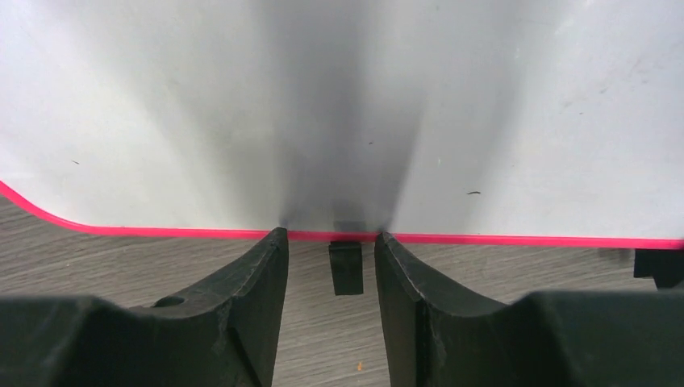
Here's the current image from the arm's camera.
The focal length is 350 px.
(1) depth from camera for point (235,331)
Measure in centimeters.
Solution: 7.7
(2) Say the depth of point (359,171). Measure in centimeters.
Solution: 13.7
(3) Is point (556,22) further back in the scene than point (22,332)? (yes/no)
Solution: yes
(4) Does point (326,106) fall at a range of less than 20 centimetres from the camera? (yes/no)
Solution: yes
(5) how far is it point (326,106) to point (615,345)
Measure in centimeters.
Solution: 10.4
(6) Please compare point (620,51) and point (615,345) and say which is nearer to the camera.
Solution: point (615,345)
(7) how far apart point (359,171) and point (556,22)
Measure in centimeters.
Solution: 7.8
